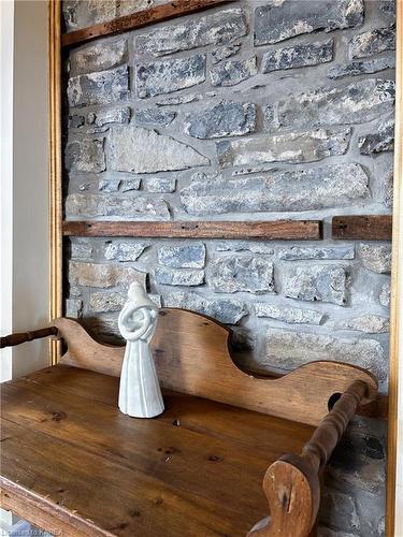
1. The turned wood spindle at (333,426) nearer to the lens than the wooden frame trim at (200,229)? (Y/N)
Y
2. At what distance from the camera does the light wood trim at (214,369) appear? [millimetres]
1453 millimetres.
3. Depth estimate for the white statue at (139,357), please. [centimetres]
Estimated at 137.0 centimetres.
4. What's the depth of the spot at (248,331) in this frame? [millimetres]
About 1487 millimetres.
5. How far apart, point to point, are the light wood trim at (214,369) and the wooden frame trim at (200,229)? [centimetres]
It's about 36.1 centimetres.
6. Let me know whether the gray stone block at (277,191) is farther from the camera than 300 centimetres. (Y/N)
N
